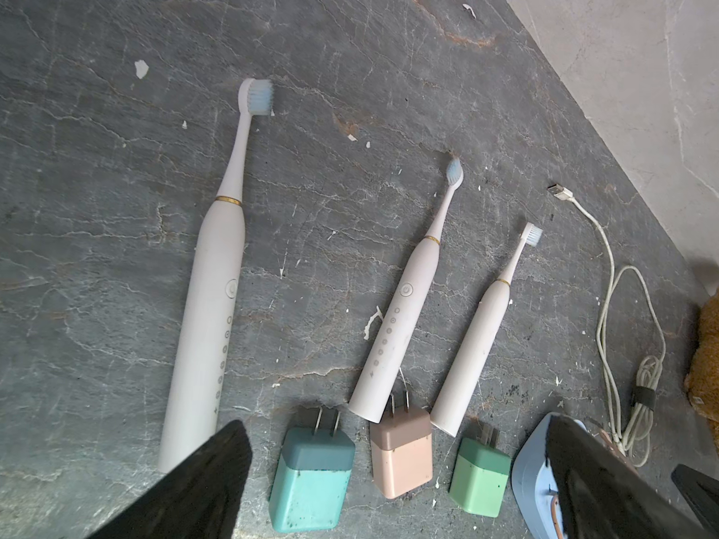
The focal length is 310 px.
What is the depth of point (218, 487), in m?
0.078
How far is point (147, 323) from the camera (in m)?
0.172
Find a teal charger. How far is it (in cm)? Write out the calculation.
Location: (316, 458)
Edges: (278, 464), (348, 480)
Size in pixels = √((348 - 278)² + (480 - 464)²) = 72 px
Physical size ≈ 4.4 cm
Distance from the camera = focal length · physical size / size in pixels = 310 · 4.4 / 72 = 18.9 cm
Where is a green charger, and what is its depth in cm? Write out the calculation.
Location: (483, 464)
Edges: (455, 464), (508, 476)
Size in pixels = √((508 - 455)² + (476 - 464)²) = 54 px
Physical size ≈ 4.5 cm
Distance from the camera = focal length · physical size / size in pixels = 310 · 4.5 / 54 = 25.8 cm
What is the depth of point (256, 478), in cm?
19.5
